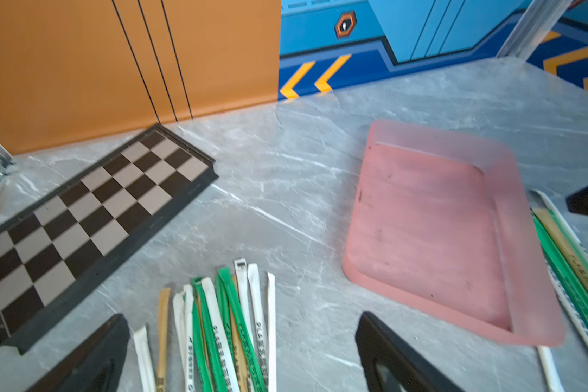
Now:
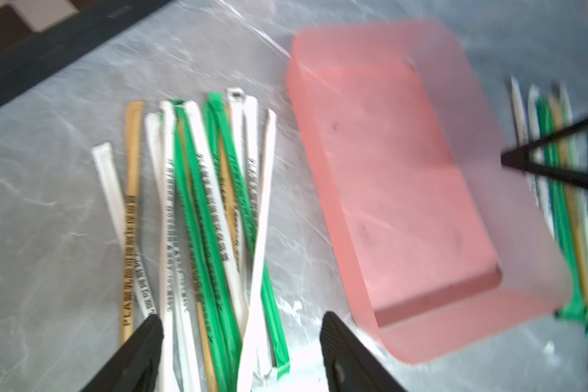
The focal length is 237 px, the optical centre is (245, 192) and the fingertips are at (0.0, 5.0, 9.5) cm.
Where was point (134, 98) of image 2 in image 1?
[165, 282]
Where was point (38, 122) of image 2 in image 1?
[98, 315]
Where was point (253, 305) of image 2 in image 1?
out of view
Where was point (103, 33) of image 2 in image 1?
[144, 237]
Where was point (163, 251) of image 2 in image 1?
out of view
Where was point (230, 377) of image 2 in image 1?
out of view
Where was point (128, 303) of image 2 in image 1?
out of view
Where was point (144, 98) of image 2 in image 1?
[172, 281]
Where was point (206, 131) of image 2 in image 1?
[219, 302]
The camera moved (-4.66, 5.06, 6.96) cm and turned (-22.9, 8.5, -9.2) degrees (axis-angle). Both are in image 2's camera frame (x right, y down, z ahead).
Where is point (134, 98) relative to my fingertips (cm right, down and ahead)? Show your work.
Same point in image 1: (165, 282)
Lens distortion: small, but non-square pixels can throw off triangulation
Estimated depth: about 22.8 cm
Right of the camera: about -10.6 cm
Down from the camera: about -8.5 cm
Offset = (right, down, depth) - fingertips = (-10.6, -8.5, 22.8) - (0.0, 5.0, 9.5) = (-10.6, -13.5, 13.3) cm
Between the fingers? no
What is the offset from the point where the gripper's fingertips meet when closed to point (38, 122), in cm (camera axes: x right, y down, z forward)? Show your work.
Same point in image 1: (98, 315)
Lens distortion: small, but non-square pixels can throw off triangulation
Estimated depth: about 20.9 cm
Right of the camera: about -18.3 cm
Down from the camera: about -5.8 cm
Offset = (right, down, depth) - fingertips = (-18.3, -5.8, 20.9) - (0.0, 5.0, 9.5) = (-18.3, -10.8, 11.4) cm
Between the fingers? no
